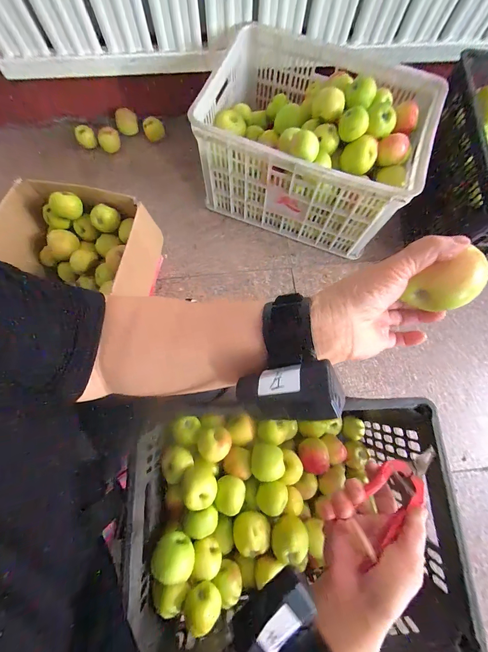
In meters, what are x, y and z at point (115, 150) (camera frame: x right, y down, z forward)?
(-0.457, -0.624, 0.946)

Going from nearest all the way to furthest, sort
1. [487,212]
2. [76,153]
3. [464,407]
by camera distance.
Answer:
[487,212], [464,407], [76,153]

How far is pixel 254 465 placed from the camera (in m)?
0.500

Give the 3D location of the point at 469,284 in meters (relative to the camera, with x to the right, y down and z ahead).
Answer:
(0.172, -0.032, 0.202)

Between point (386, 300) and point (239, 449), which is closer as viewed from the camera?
point (386, 300)

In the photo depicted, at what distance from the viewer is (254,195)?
2.442ft

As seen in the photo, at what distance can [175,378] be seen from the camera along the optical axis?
0.225 meters

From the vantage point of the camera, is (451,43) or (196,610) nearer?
(196,610)

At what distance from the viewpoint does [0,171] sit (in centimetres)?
107.2

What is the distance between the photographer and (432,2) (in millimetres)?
693

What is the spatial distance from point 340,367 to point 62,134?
123.7cm

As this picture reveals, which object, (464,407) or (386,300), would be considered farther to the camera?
(464,407)

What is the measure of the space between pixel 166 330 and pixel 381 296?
0.169 metres

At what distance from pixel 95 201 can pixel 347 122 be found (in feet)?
1.923

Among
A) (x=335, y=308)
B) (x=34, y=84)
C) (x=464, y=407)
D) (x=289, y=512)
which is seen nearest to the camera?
(x=335, y=308)

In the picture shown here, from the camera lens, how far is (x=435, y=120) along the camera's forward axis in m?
0.615

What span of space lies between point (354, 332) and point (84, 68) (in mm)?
1082

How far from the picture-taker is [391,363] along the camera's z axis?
741 millimetres

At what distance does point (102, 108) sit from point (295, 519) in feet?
4.315

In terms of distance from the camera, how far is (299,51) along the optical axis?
702 millimetres

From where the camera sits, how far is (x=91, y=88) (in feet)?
2.716

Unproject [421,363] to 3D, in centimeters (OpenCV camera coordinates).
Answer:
(49.4, 10.3, 73.6)

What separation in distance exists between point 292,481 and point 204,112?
84.4 cm
